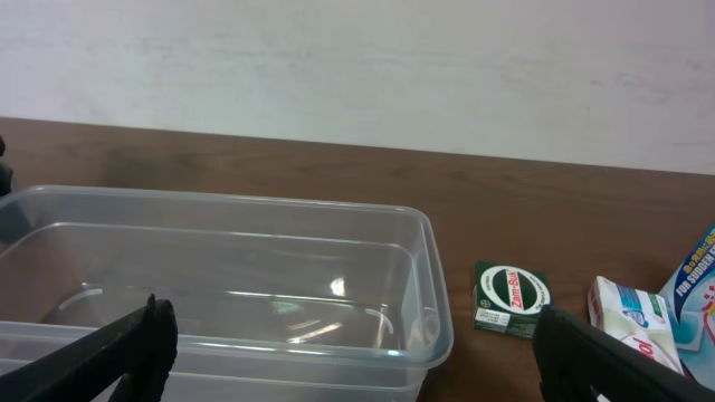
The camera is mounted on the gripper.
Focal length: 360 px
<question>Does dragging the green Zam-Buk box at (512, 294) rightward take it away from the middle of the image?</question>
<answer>yes</answer>
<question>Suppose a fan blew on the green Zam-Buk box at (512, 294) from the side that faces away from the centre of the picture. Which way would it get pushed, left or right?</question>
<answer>left</answer>
